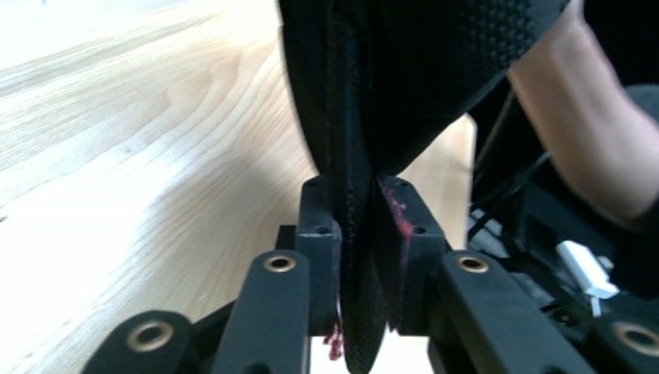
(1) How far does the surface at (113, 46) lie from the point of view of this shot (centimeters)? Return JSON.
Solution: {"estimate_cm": 26.9}
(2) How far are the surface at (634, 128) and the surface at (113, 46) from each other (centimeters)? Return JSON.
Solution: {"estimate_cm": 39.8}
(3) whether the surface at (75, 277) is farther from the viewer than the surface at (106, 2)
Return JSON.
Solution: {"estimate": false}
